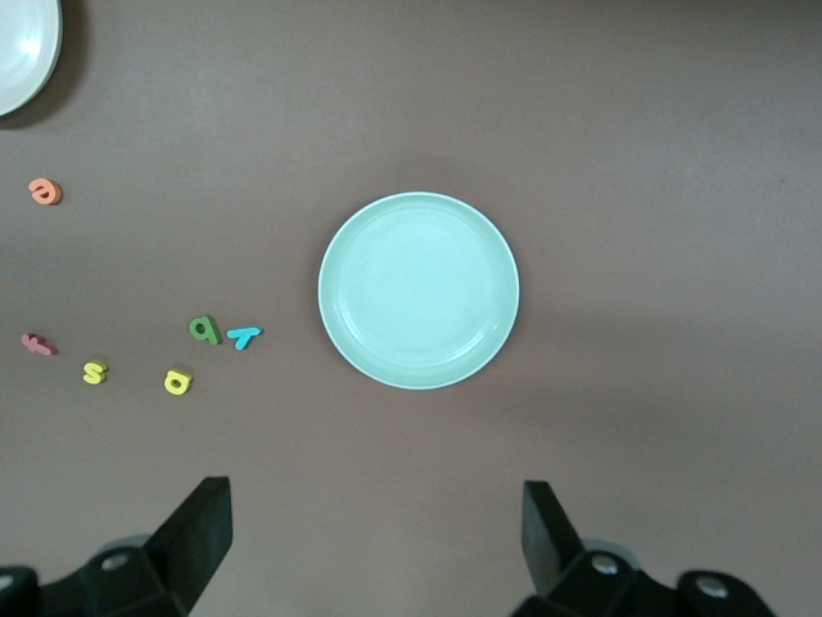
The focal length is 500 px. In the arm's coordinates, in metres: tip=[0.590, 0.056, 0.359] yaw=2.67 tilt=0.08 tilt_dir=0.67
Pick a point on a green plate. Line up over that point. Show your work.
Green plate: pixel (418, 289)
Where the gripper would land: (412, 302)
Gap right in the picture ≈ 0.007 m
Gap up in the picture ≈ 0.013 m
Picture right, in the arm's axes = (cos(yaw), sin(yaw)) = (cos(2.67), sin(2.67)) = (-0.891, 0.454)
Picture up, in the arm's axes = (-sin(yaw), cos(yaw)) = (-0.454, -0.891)
Move = gap right · picture right + gap up · picture up = 0.007 · (-0.891, 0.454) + 0.013 · (-0.454, -0.891) = (-0.012, -0.008) m
Goal = tip + move = (0.590, 0.056) + (-0.012, -0.008) = (0.578, 0.048) m
Length of the move = √((-0.012)² + (-0.008)²) = 0.014 m
Lined up to begin with (within 0.02 m)? 0.014 < 0.02, so yes
